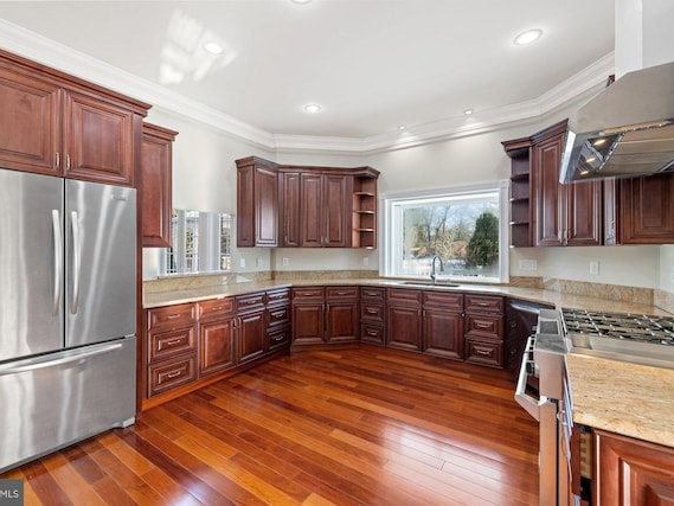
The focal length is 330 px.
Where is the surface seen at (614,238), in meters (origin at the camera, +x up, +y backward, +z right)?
(0.10, -2.53, 2.03)

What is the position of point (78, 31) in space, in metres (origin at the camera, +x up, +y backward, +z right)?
(1.67, -2.38, -1.95)

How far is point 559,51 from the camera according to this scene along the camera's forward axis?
282 cm

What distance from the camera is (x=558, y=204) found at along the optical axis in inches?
124

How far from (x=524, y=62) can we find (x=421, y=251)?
2507 mm

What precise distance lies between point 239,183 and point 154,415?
2.80 metres

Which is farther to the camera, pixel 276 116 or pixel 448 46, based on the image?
pixel 276 116

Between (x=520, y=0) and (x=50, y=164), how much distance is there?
3233 millimetres

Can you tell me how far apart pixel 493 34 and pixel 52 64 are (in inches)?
138

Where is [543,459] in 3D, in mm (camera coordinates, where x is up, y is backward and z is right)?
(-989, -1628, 982)

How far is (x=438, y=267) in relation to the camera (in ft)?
15.2

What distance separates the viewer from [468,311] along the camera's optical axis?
12.3 ft

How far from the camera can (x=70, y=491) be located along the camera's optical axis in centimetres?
172

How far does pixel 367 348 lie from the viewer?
4.30 m

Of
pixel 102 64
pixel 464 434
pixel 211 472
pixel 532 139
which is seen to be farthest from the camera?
pixel 532 139

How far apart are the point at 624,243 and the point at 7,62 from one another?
4.18 metres

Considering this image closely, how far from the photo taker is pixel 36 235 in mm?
1919

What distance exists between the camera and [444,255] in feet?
15.2

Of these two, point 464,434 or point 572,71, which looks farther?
point 572,71

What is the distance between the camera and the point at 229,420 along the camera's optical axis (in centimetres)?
251

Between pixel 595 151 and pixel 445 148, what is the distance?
2.83 metres

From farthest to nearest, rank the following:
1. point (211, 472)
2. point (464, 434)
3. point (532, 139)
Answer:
point (532, 139)
point (464, 434)
point (211, 472)
